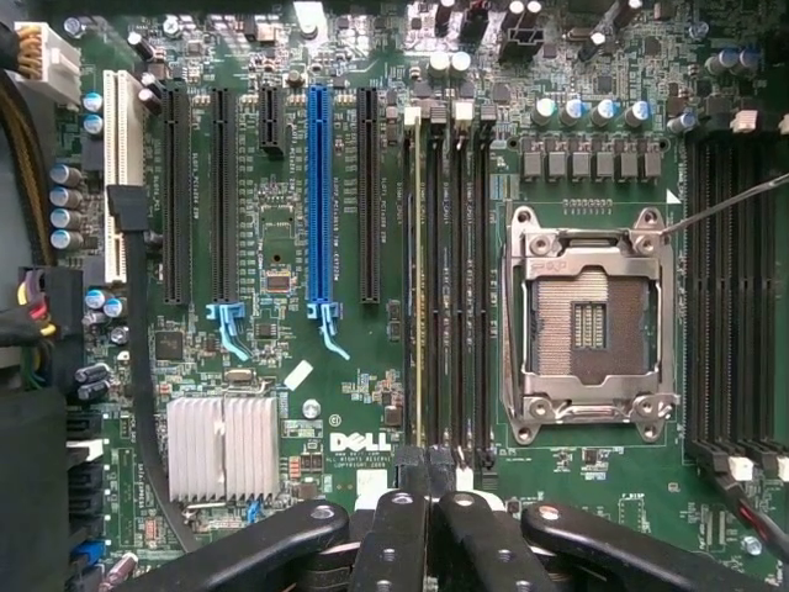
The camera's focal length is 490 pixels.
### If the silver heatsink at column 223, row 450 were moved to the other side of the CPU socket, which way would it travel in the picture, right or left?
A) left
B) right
B

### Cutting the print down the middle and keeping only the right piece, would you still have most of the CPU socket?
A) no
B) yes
B

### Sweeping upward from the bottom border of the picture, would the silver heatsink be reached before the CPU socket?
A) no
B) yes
B

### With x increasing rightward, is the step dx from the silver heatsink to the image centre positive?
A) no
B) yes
B

